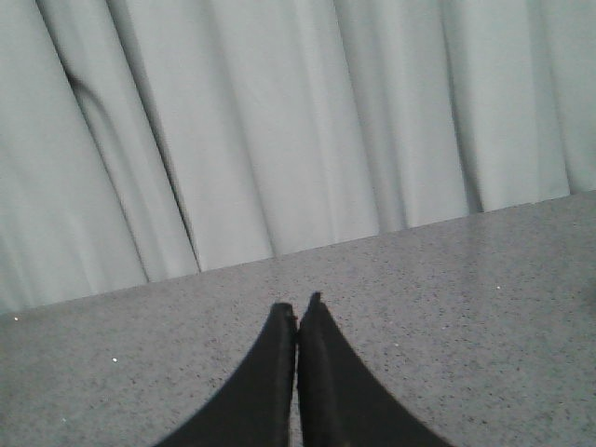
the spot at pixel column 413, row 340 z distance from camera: 425 millimetres.
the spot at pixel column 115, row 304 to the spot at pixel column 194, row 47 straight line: 339 millimetres.
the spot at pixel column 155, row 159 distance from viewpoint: 586 millimetres.
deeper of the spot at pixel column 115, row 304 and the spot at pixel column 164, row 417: The spot at pixel column 115, row 304.
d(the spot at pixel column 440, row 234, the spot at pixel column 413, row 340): 237 millimetres.
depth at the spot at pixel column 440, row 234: 629 millimetres.
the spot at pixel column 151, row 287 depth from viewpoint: 626 millimetres.
